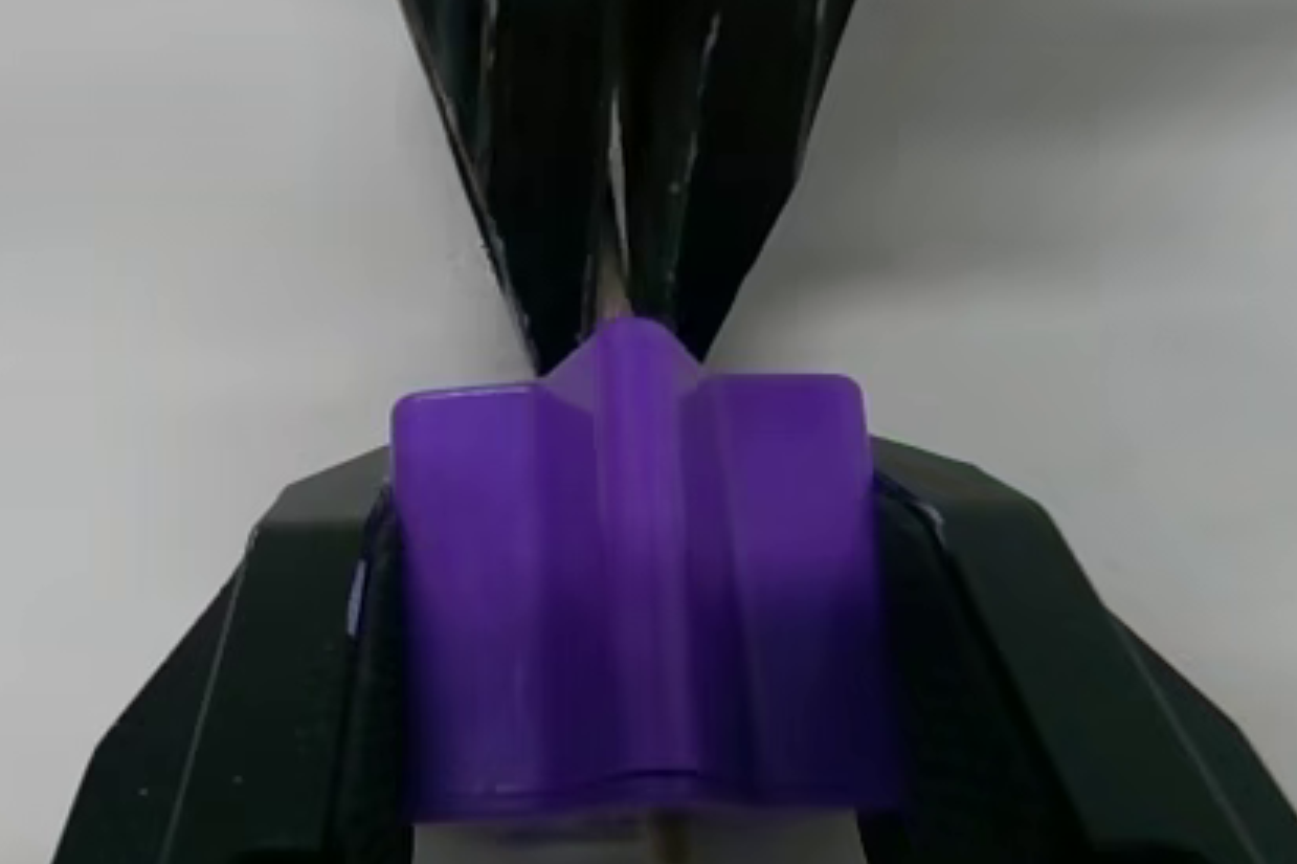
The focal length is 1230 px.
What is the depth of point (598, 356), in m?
0.081
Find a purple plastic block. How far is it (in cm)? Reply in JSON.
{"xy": [639, 526], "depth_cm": 7.6}
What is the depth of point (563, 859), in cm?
8.9
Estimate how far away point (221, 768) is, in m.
0.062
